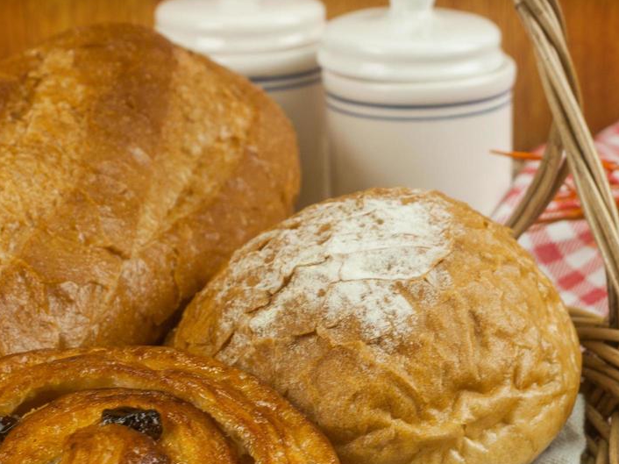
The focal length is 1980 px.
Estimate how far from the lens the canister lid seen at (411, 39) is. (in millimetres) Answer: 723 millimeters.
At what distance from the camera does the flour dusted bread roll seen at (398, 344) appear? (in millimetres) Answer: 551 millimeters.
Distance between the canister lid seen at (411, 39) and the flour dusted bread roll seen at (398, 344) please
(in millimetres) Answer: 204 millimeters.
